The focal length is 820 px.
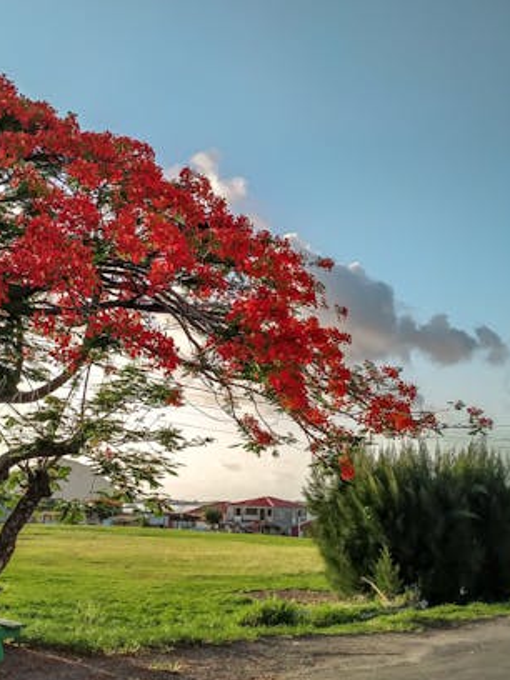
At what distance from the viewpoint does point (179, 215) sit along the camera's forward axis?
10.5 m

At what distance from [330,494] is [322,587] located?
7.33 meters

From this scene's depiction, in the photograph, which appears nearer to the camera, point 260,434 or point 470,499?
point 260,434

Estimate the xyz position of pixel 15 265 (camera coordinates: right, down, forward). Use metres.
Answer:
(-2.63, -0.81, 8.84)

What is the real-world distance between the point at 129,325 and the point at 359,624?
33.5 feet

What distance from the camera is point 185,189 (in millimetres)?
11168

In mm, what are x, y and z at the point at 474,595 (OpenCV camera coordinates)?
(6080, 7130, 23498)

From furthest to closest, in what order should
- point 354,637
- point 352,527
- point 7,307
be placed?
1. point 352,527
2. point 354,637
3. point 7,307

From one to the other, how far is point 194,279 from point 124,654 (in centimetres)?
553

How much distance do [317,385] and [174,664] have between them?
14.2ft

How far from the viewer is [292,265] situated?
10473mm

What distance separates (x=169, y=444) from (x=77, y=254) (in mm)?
4365

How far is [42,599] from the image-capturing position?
74.8 feet

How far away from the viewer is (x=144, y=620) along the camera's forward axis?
58.7ft

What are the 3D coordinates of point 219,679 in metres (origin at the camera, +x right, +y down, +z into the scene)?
(-0.46, 4.26, 10.36)

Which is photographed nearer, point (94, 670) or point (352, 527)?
point (94, 670)

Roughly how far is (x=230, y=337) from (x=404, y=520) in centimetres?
1384

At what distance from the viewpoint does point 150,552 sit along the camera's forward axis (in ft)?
163

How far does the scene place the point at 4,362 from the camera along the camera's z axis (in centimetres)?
1130

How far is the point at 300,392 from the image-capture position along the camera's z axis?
993cm

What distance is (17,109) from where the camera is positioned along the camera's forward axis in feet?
33.8

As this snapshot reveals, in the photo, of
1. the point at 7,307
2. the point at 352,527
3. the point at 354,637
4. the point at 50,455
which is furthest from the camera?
the point at 352,527
